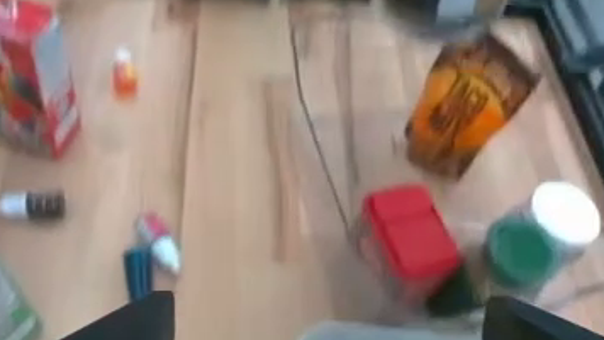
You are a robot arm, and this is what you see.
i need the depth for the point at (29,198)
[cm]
Depth: 39.3 centimeters.

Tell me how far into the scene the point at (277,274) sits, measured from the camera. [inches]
Somewhere near 16.1 inches.

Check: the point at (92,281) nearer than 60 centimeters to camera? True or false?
True

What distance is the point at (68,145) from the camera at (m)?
I'd say 0.449 meters.

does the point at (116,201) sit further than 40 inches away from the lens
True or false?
False

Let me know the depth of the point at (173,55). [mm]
The depth is 533 millimeters.

